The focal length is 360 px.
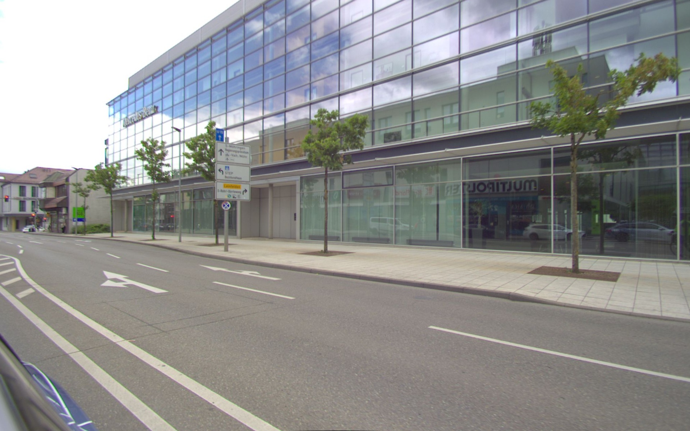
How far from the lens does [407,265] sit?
12.6 metres

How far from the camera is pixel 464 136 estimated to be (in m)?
16.2

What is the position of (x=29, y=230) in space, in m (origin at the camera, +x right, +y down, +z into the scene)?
(-57.43, 2.87, 66.44)

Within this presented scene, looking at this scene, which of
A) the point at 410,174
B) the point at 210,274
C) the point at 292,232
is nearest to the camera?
the point at 210,274

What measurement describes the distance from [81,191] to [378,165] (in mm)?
40003

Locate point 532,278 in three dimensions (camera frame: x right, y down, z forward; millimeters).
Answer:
(4999, 1628, 9294)

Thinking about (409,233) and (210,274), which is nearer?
(210,274)

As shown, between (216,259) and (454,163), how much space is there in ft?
38.4

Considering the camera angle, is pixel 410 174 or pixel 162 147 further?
pixel 162 147

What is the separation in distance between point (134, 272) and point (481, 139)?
46.9 feet

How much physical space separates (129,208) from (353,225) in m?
39.3

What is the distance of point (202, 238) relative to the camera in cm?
3131

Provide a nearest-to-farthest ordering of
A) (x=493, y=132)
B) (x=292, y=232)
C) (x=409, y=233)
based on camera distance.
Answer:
(x=493, y=132), (x=409, y=233), (x=292, y=232)

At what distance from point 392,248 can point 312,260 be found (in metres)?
5.57

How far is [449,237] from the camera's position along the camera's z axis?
667 inches

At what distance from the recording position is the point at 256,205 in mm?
28918

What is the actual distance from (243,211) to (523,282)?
890 inches

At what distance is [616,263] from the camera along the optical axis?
1216 cm

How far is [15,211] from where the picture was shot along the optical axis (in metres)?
78.3

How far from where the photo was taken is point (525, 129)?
14.5m

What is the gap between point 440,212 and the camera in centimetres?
1731

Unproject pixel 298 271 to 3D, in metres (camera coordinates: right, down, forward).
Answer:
(-1.35, 1.84, 11.84)

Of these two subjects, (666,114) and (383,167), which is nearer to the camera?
(666,114)
